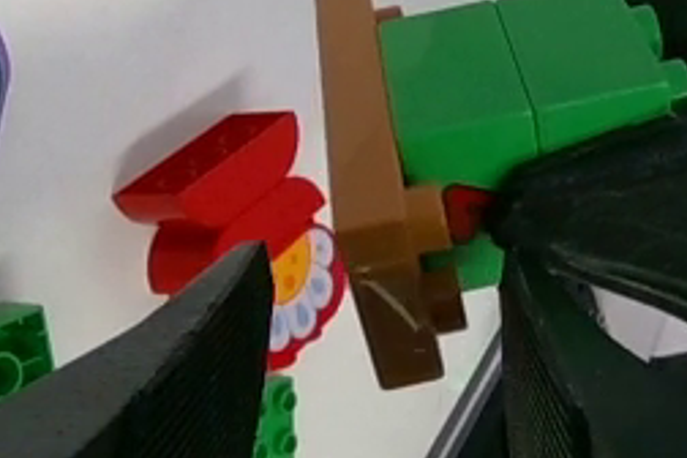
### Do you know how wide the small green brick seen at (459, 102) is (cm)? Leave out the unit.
1.9

